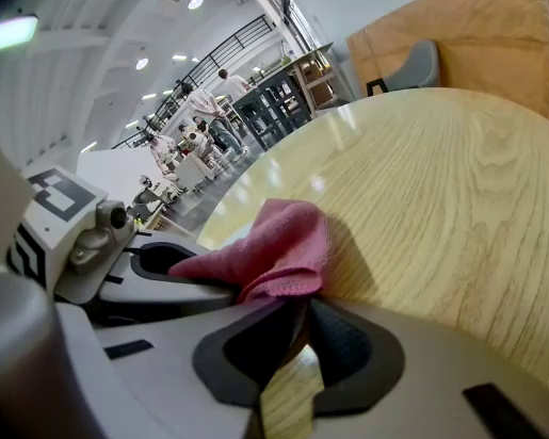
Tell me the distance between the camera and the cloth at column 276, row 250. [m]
0.124 m
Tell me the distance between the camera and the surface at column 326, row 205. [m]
0.157 m
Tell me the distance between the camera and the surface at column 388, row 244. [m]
0.096 m
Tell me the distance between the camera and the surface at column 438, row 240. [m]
0.073 m
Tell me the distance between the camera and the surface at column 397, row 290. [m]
0.077 m
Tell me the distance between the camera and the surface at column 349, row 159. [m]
0.179 m
